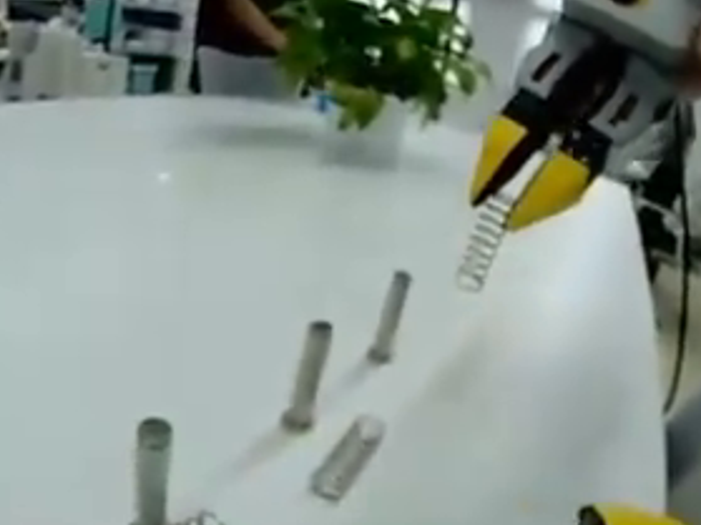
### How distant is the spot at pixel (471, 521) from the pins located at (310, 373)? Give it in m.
That's roughly 0.105 meters.

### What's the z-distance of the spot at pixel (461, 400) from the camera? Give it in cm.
The spot at pixel (461, 400) sits about 31.3 centimeters away.

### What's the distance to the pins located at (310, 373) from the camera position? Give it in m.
I'd estimate 0.246 meters.

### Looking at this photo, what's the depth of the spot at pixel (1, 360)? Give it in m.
I'd estimate 0.240 meters.

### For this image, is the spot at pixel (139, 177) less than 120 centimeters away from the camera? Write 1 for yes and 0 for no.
1

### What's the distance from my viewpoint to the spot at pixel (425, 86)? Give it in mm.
Depth: 884 millimeters.

